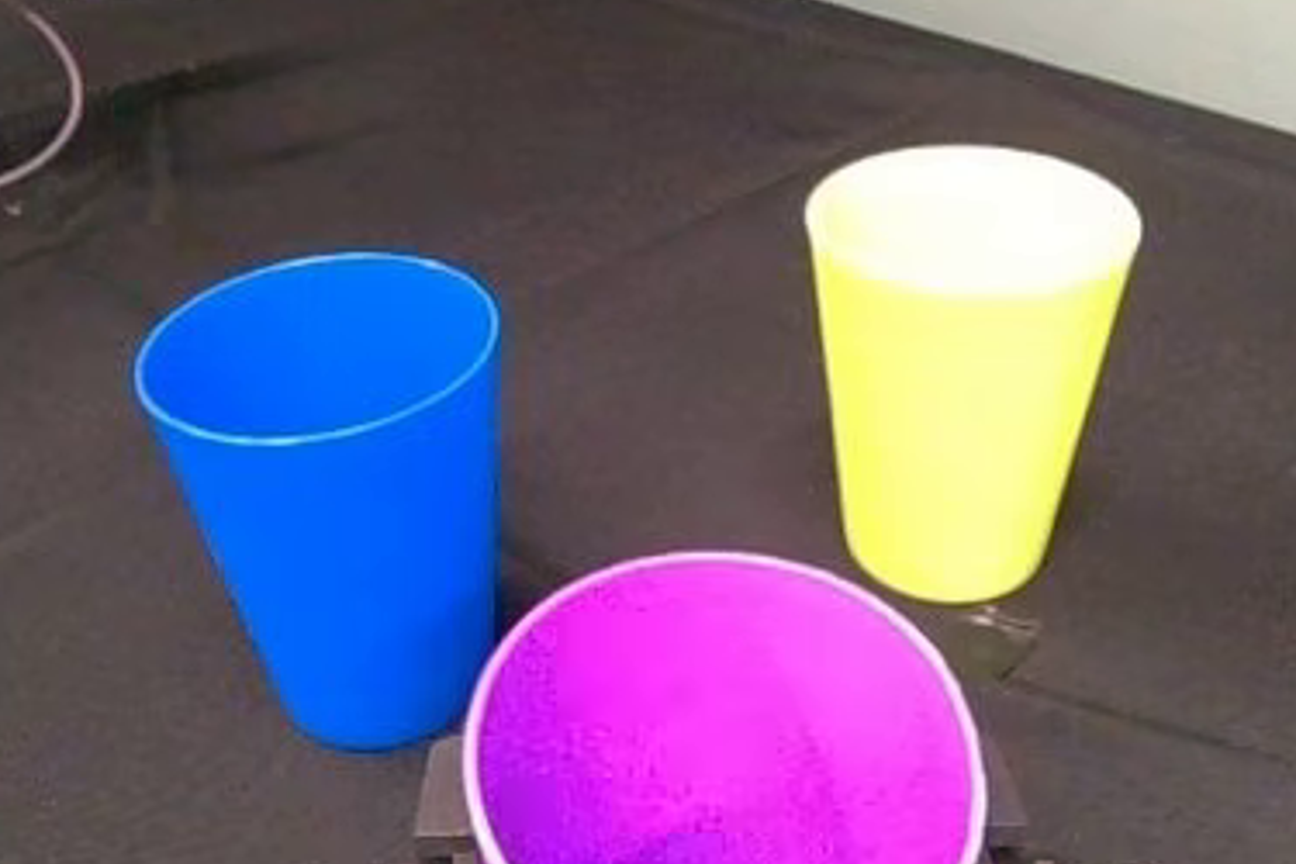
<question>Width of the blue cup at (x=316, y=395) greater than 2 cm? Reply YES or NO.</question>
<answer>YES</answer>
